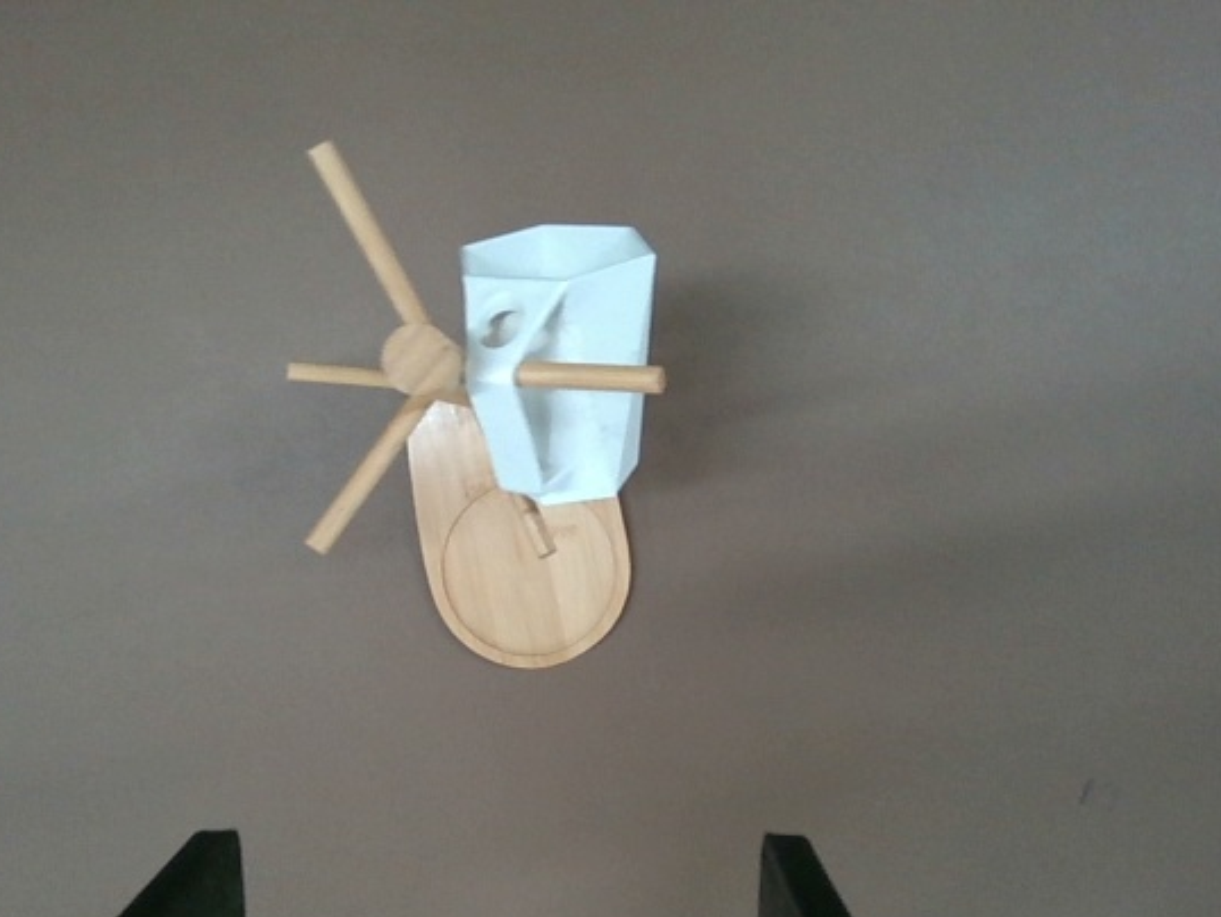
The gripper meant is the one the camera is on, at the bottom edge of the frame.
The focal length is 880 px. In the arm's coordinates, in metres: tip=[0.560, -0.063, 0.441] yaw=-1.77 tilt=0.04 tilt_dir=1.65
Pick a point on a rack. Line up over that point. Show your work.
Rack: pixel (529, 579)
Where the gripper would land: (564, 583)
Offset right in the picture ~ -0.024 m
Offset up in the picture ~ 0.002 m
Picture right, in the arm's axes = (cos(yaw), sin(yaw)) = (cos(-1.77), sin(-1.77)) = (-0.198, -0.980)
Picture up, in the arm's axes = (-sin(yaw), cos(yaw)) = (0.980, -0.198)
Move = offset right * picture right + offset up * picture up = -0.024 * (-0.198, -0.980) + 0.002 * (0.980, -0.198) = (0.007, 0.023) m
New position = tip + move = (0.560, -0.063) + (0.007, 0.023) = (0.567, -0.040) m
Distance to move = sqrt(0.007**2 + 0.023**2) = 0.024 m
Lined up already (within 0.02 m)? 0.024 >= 0.02, so no
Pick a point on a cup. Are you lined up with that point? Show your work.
Cup: pixel (591, 443)
Where the gripper would land: (564, 583)
Offset right in the picture ~ 0.018 m
Offset up in the picture ~ 0.087 m
Picture right, in the arm's axes = (cos(yaw), sin(yaw)) = (cos(-1.77), sin(-1.77)) = (-0.198, -0.980)
Picture up, in the arm's axes = (-sin(yaw), cos(yaw)) = (0.980, -0.198)
Move = offset right * picture right + offset up * picture up = 0.018 * (-0.198, -0.980) + 0.087 * (0.980, -0.198) = (0.082, -0.035) m
New position = tip + move = (0.560, -0.063) + (0.082, -0.035) = (0.642, -0.098) m
Distance to move = sqrt(0.082**2 + (-0.035)**2) = 0.089 m
Lined up (within 0.02 m)? 0.089 >= 0.02, so no
